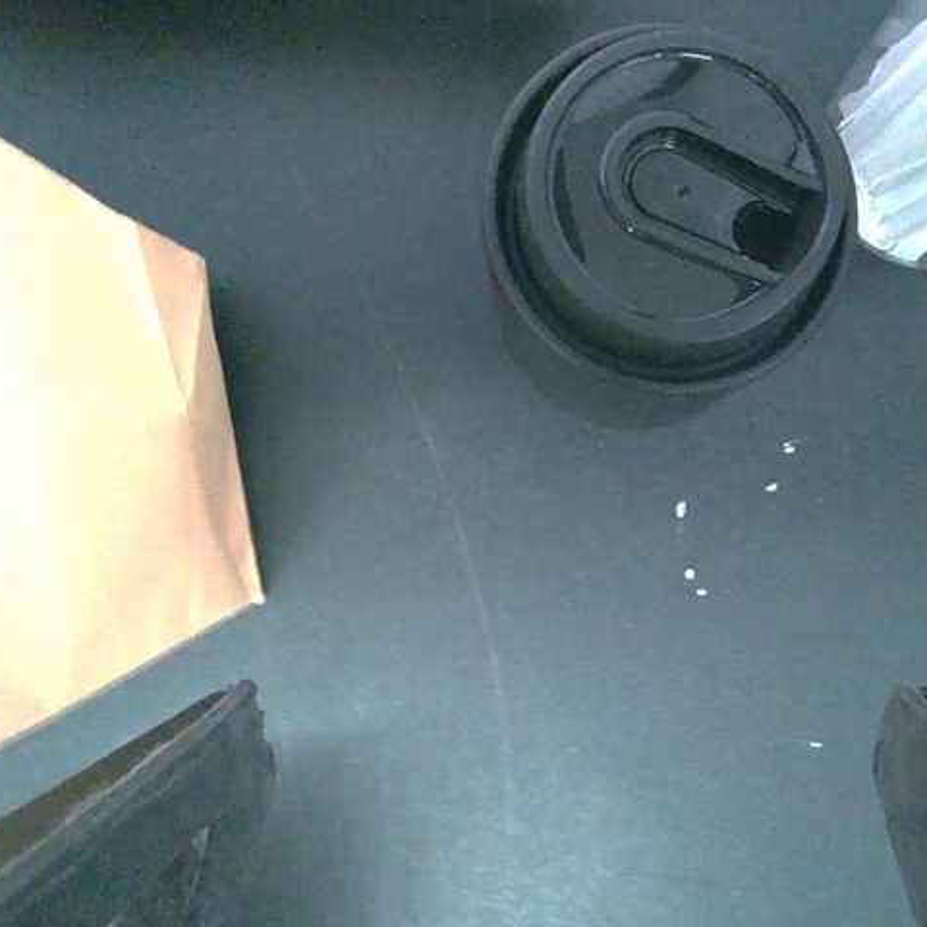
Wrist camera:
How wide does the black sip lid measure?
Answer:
~85 mm
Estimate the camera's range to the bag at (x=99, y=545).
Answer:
~150 mm
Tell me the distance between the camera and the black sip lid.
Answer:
~167 mm
